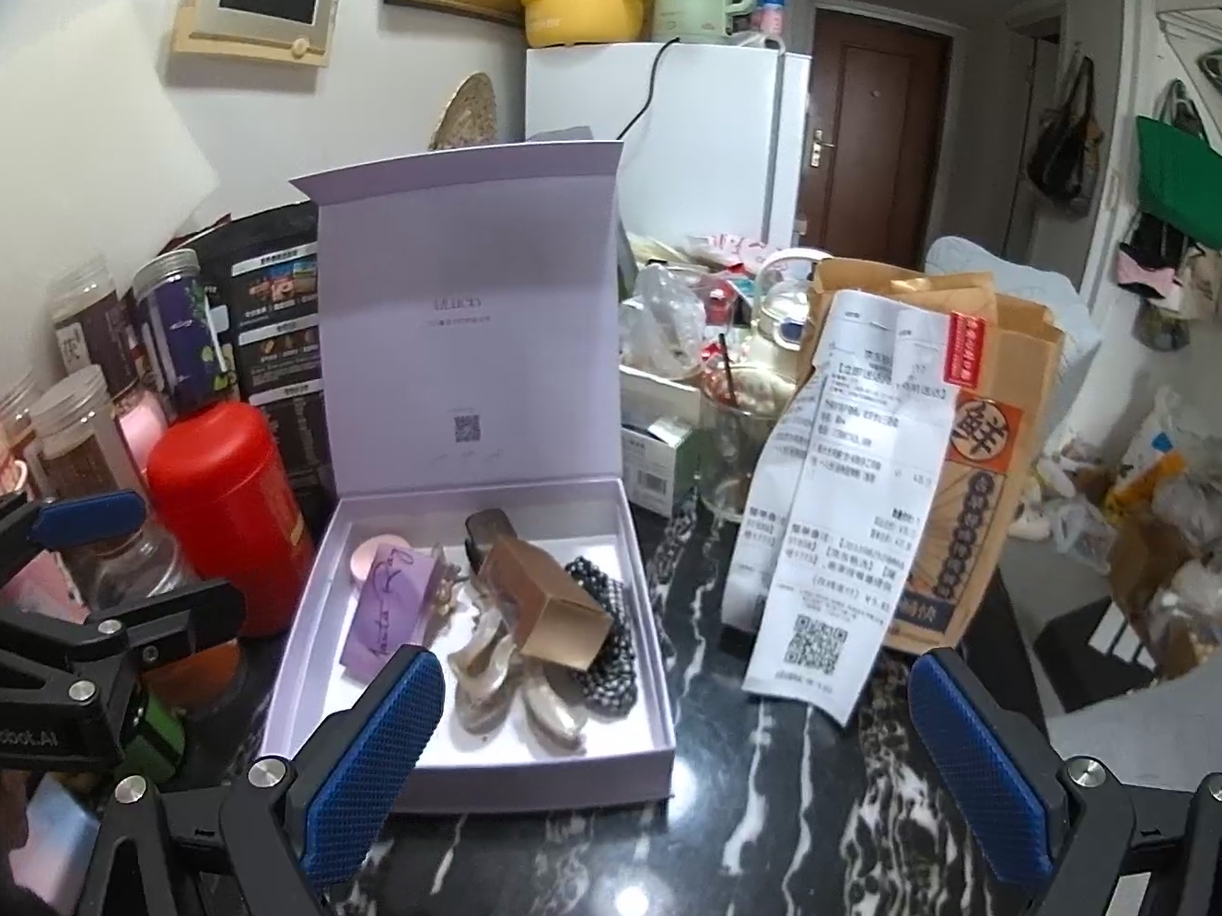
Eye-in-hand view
Measured point to point, the long receipt at (829, 534) and the brown paper bag at (998, 417) are 0.12 m apart.
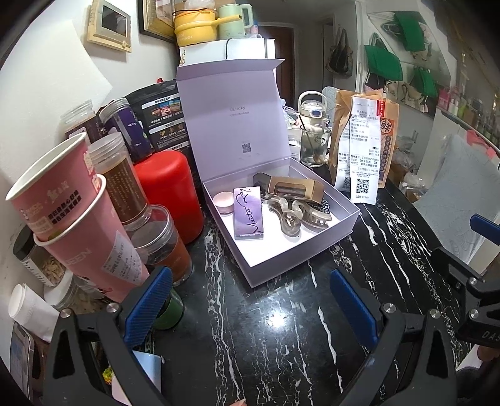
Measured point to point, the lilac box at (249, 226) and the red canister at (165, 178) are 0.16 m apart.
